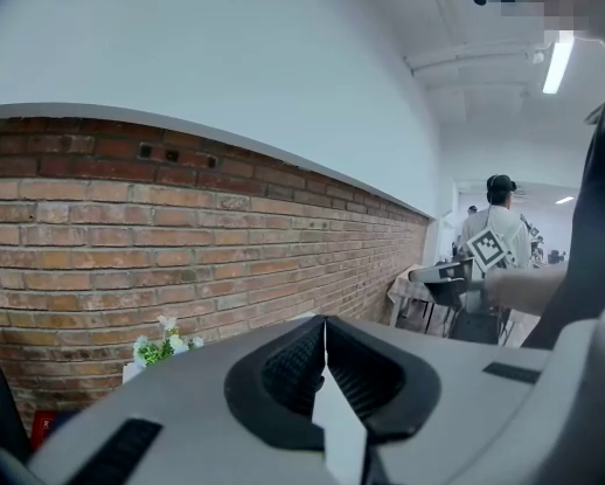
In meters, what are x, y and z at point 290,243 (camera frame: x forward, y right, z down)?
(0.745, -0.052, 0.005)

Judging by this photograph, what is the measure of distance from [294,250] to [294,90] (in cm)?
61.1

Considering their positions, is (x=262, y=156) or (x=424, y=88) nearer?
(x=262, y=156)

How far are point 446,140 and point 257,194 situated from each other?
127.95 inches

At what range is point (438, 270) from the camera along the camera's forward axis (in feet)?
0.924

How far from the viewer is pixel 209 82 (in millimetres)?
314

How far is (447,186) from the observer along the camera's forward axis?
2139 millimetres

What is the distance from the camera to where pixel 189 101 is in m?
0.302

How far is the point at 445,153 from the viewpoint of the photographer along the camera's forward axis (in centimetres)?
211.2

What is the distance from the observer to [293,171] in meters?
0.691

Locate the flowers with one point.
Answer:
[161, 350]

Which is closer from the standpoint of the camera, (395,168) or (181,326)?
(181,326)

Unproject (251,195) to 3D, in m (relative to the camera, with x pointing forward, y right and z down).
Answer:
(0.601, -0.180, -0.163)

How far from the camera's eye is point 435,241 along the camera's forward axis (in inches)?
92.18

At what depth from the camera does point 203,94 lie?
31.6 centimetres

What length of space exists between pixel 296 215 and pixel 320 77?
0.564 meters

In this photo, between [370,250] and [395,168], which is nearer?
[395,168]

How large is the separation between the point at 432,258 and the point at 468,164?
1.623 meters
